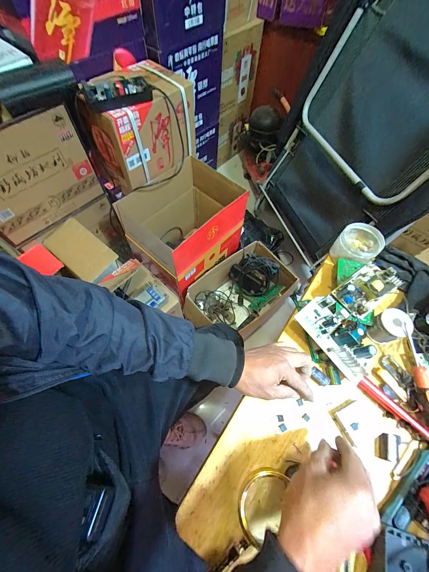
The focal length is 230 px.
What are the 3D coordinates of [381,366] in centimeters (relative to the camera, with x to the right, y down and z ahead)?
(29.9, 14.7, 41.4)

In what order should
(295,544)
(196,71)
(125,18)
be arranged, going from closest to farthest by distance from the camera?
(295,544)
(125,18)
(196,71)

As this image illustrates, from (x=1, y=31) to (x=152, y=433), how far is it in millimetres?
1057

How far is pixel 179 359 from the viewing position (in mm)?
318

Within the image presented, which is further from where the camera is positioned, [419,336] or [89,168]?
[89,168]

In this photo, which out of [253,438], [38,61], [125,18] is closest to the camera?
[253,438]

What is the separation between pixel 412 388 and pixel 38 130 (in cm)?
103.6

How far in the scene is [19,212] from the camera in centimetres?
72.4

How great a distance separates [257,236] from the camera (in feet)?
3.875

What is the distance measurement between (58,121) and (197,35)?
0.580m

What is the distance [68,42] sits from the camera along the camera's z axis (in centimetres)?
63.3

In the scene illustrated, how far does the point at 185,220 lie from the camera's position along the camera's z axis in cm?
115.4

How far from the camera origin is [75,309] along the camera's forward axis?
0.855 ft

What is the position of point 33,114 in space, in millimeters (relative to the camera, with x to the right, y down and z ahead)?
(-466, -437, 612)

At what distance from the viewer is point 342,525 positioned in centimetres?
21.7

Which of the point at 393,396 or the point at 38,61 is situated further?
the point at 38,61

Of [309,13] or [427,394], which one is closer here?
[427,394]

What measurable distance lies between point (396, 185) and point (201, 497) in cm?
83.7

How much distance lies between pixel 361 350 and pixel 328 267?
0.203 m

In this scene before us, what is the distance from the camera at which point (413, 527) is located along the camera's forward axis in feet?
1.020

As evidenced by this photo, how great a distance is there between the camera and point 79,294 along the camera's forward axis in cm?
28.0

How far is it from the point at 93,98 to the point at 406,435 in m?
1.022

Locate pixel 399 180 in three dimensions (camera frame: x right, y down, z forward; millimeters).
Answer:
(496, -279, 646)
